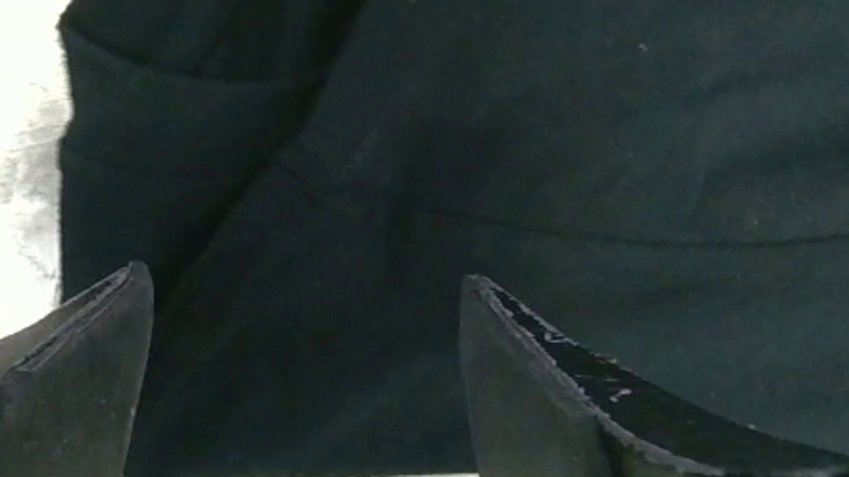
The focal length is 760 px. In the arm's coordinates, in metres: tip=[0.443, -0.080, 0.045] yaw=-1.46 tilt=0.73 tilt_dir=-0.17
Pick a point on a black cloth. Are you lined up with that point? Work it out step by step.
Black cloth: pixel (630, 79)
Going straight down, the gripper lands at: (282, 256)
Offset right in the image ≈ 0.085 m
Offset up in the image ≈ 0.041 m
Image right, in the arm's axes = (cos(yaw), sin(yaw)) = (cos(-1.46), sin(-1.46)) = (0.111, -0.994)
Image up, in the arm's axes = (-sin(yaw), cos(yaw)) = (0.994, 0.111)
Move = offset right × image right + offset up × image up = 0.085 × (0.111, -0.994) + 0.041 × (0.994, 0.111) = (0.050, -0.080) m
Goal = tip + move = (0.443, -0.080) + (0.050, -0.080) = (0.493, -0.160) m
Distance to move = √(0.050² + (-0.080)²) = 0.094 m
Lined up (within 0.02 m)? 0.094 ≥ 0.02, so no
